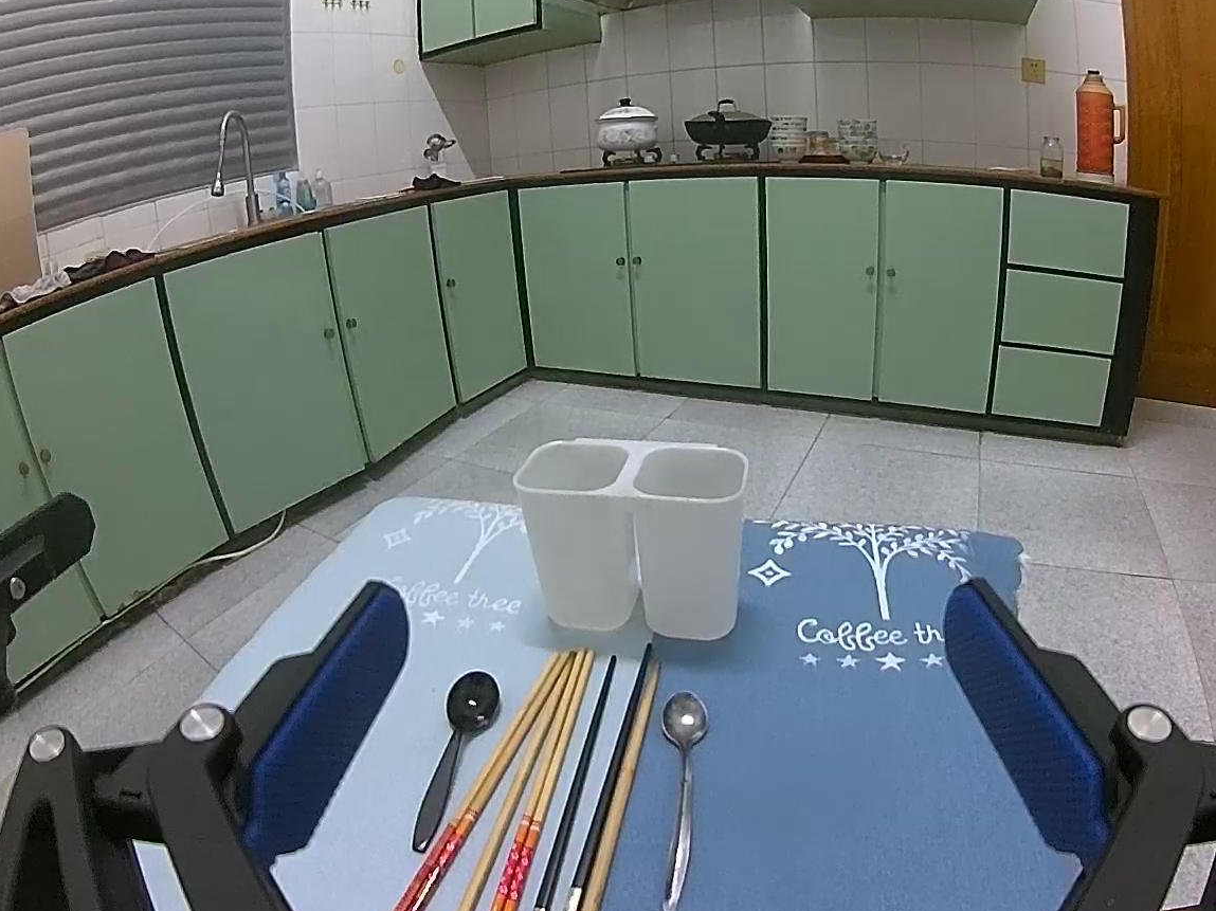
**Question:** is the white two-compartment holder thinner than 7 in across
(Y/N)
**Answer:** Y

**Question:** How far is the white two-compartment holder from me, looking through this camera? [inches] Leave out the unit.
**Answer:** 16.0

